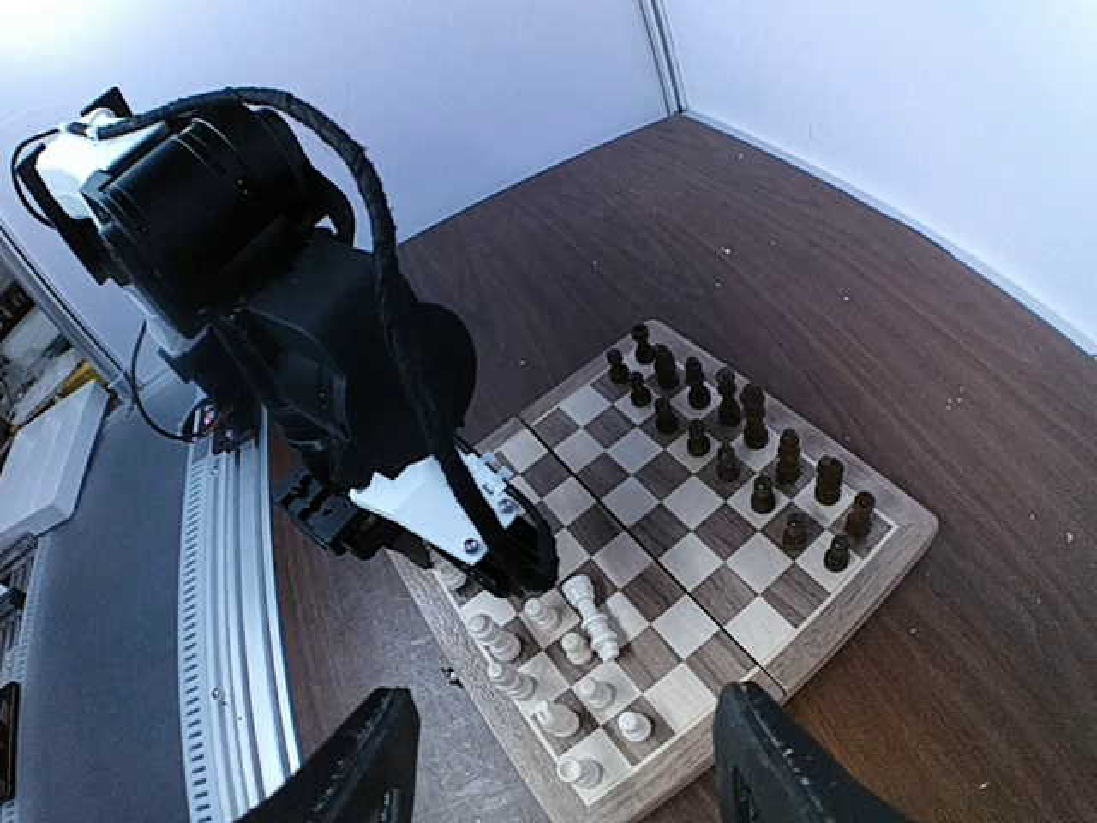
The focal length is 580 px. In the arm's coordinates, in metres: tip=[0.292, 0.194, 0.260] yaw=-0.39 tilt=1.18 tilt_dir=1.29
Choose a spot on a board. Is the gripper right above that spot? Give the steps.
Board: pixel (710, 607)
Going straight down, the gripper lands at: (686, 802)
Offset right in the picture ≈ 0.026 m
Offset up in the picture ≈ 0.109 m
Picture right, in the arm's axes = (cos(yaw), sin(yaw)) = (cos(-0.39), sin(-0.39)) = (0.925, -0.380)
Picture up, in the arm's axes = (-sin(yaw), cos(yaw)) = (0.380, 0.925)
Move = offset right × picture right + offset up × picture up = 0.026 × (0.925, -0.380) + 0.109 × (0.380, 0.925) = (0.065, 0.091) m
New position = tip + move = (0.292, 0.194) + (0.065, 0.091) = (0.357, 0.285) m
Distance to move = √(0.065² + 0.091²) = 0.112 m
Lined up (within 0.02 m)? 0.112 ≥ 0.02, so no
